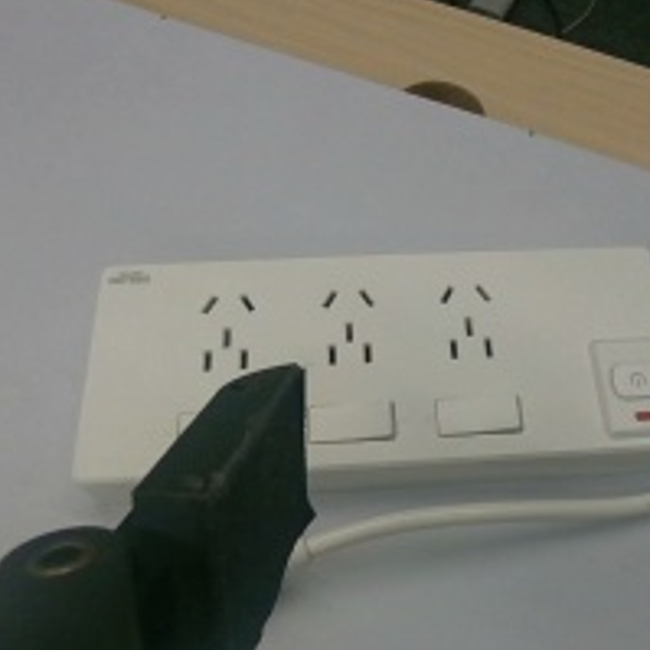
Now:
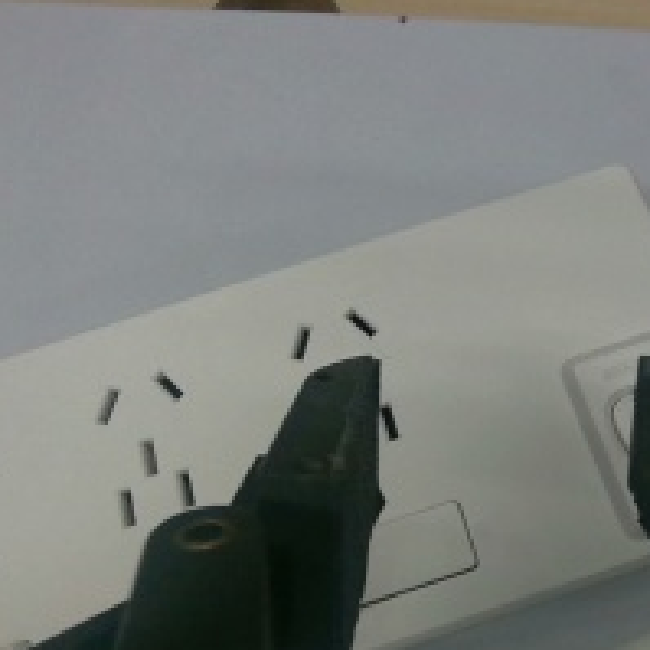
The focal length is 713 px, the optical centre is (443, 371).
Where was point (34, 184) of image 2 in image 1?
[281, 168]
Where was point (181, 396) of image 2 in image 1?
[372, 305]
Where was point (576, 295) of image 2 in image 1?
[605, 309]
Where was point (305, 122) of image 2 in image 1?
[458, 177]
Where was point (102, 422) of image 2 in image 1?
[325, 307]
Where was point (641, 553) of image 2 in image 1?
[612, 445]
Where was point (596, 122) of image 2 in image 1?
[635, 224]
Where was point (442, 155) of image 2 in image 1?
[538, 218]
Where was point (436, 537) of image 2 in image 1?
[502, 410]
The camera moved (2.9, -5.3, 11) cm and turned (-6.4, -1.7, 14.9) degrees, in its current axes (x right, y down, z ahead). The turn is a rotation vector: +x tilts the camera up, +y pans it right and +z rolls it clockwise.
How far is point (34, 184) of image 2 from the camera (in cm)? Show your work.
In image 1: (281, 168)
Lens distortion: small
Without the rotation = (281, 168) rotated by (6.4, 1.7, -14.9) degrees = (239, 130)
Shift in x = 239 - 34 = 205 px
Pixels from centre = 239 - 443 = -204 px
Depth = (focal length * move right - pixels from centre * move ahead) / shift = (713 * 2.9 - (-204) * 11) / 205 = (2067.7 - (-2244)) / 205 = 4311.7 / 205 = 21.0 cm
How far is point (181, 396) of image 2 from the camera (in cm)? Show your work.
In image 1: (372, 305)
Lens distortion: small
Without the rotation = (372, 305) rotated by (6.4, 1.7, -14.9) degrees = (367, 243)
Shift in x = 367 - 181 = 186 px
Pixels from centre = 367 - 443 = -76 px
Depth = (focal length * move right - pixels from centre * move ahead) / shift = (713 * 2.9 - (-76) * 11) / 186 = (2067.7 - (-836)) / 186 = 2903.7 / 186 = 15.6 cm
